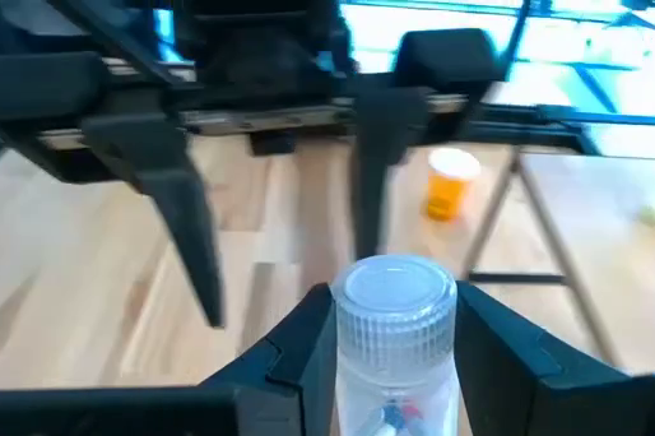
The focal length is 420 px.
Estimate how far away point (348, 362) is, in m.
0.103
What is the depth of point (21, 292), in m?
0.354
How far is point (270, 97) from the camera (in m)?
0.163
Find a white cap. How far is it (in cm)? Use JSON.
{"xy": [395, 291], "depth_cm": 10.1}
